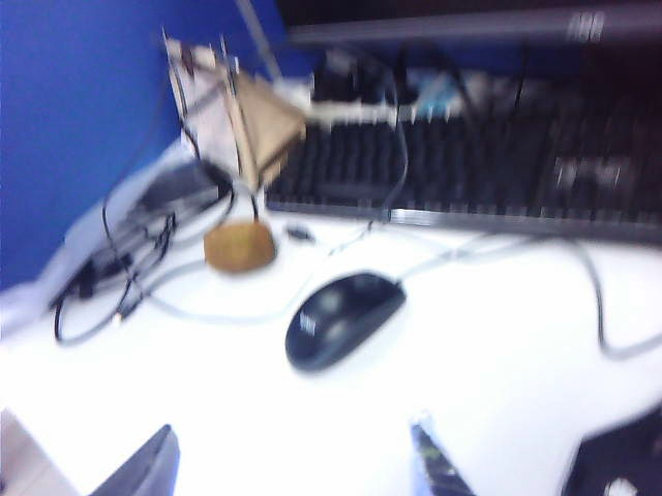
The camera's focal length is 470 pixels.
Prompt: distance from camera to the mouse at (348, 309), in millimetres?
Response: 359 mm

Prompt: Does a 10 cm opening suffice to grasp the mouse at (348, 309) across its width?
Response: yes

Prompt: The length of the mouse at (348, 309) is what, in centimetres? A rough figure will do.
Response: 10 cm

